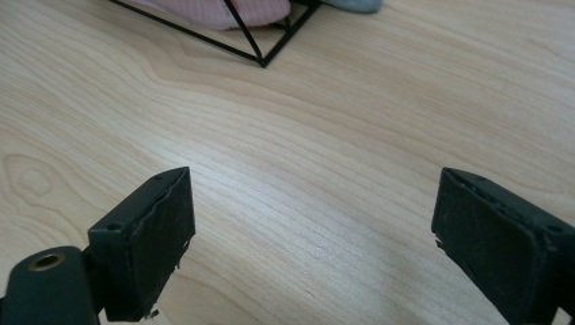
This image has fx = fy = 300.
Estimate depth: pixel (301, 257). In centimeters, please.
12.9 cm
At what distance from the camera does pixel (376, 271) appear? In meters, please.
0.123 m
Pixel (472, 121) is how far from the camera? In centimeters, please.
15.1 cm
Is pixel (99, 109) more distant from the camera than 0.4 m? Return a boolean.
false
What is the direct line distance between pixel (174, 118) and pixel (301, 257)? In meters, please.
0.112 m
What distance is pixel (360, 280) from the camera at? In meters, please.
0.122 m
